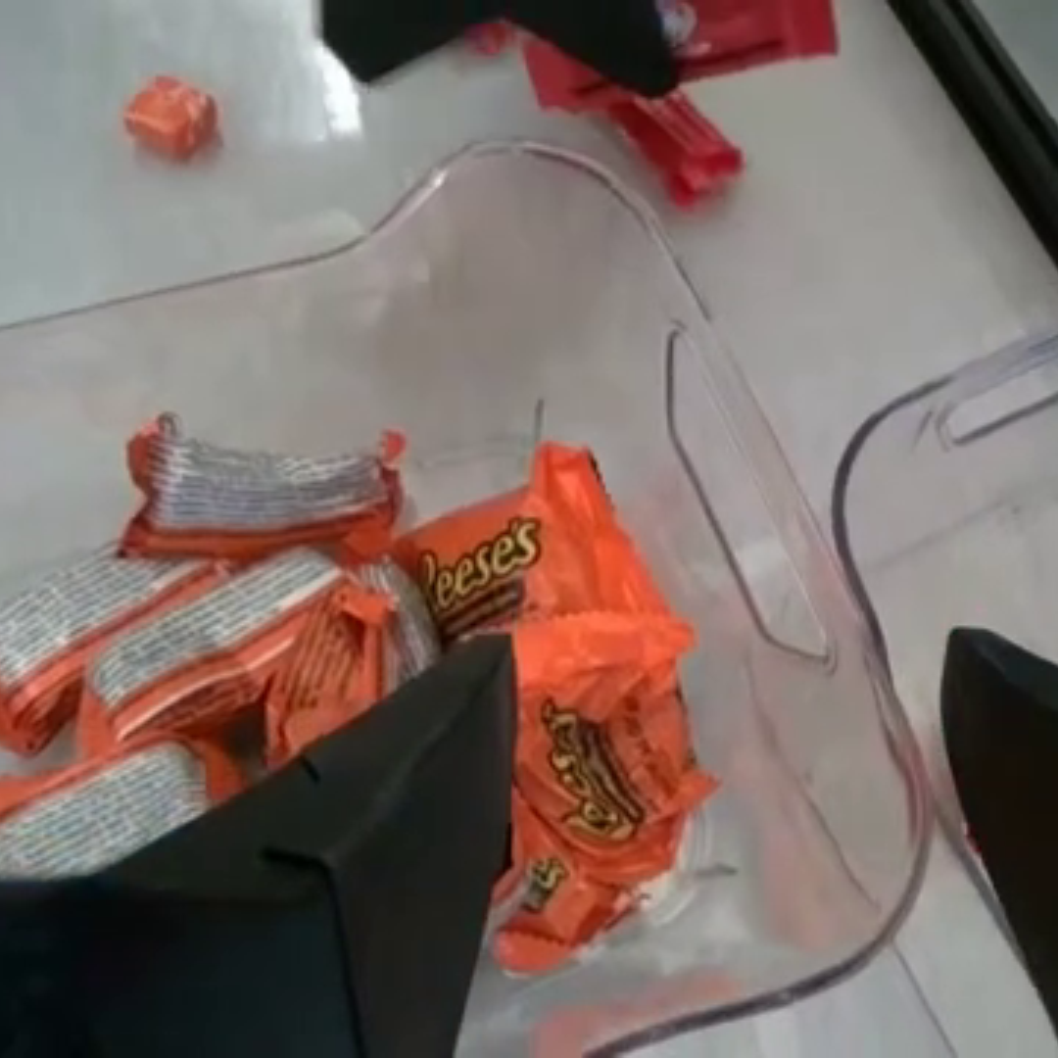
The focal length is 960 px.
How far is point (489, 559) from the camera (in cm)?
23.1
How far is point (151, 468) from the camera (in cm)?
21.8
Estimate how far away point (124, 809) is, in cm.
18.6
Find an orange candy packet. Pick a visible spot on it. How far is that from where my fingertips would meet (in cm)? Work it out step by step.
Where the fingertips would meet: at (741, 691), depth ~ 10.9 cm
Orange candy packet: at (236, 504), depth ~ 22.9 cm
Forward = object depth - fingertip depth = 22.9 - 10.9 = 12.0 cm
Right of the fingertips ~ -10.9 cm
Down from the fingertips ~ -2.4 cm
Distance = sqrt(forward**2 + right**2 + down**2) = sqrt(12.0**2 + (-10.9)**2 + (-2.4)**2) = 16.4 cm
